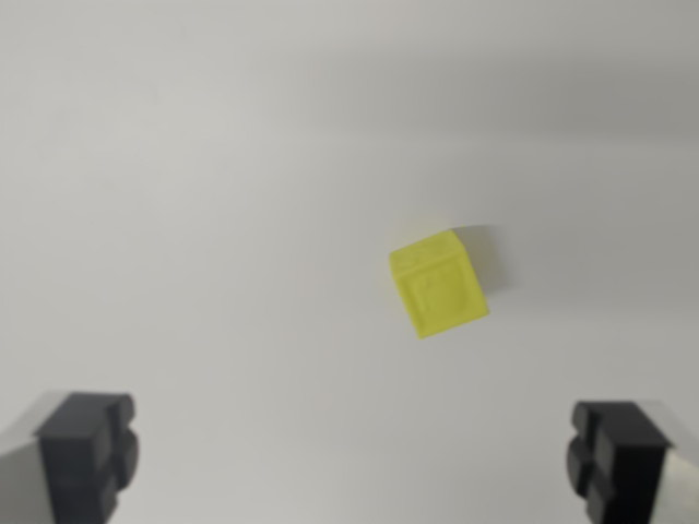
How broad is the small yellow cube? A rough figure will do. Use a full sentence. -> Side to side, the width of the small yellow cube is about 5 centimetres.
